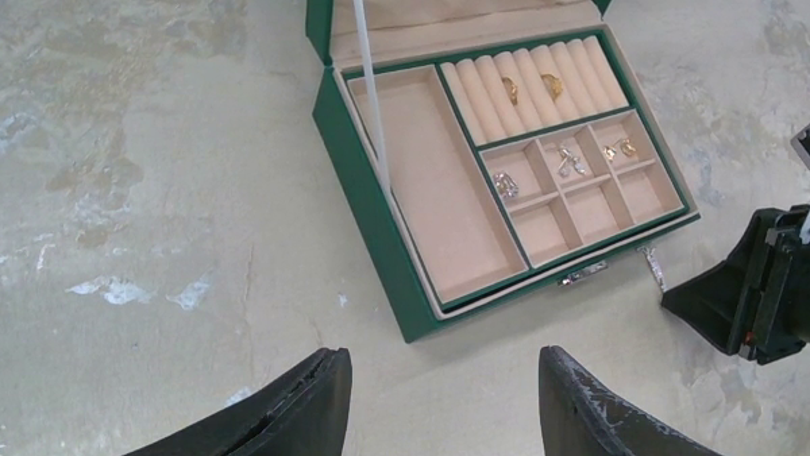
In gripper-forward terms, how far away is the green jewelry box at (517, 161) from the tips? (in centimetres) 23.7 centimetres
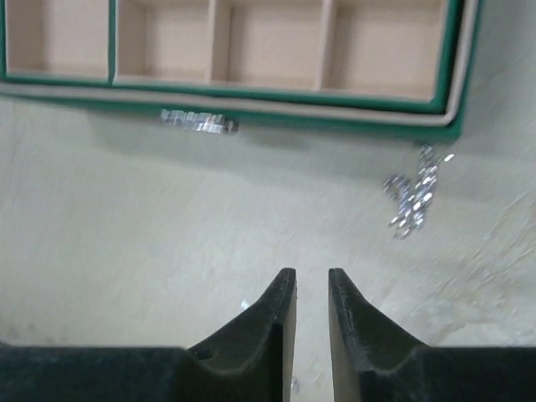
In gripper-forward terms, how far away is the green jewelry box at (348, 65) from the tips? (in centimetres) 7.9 centimetres
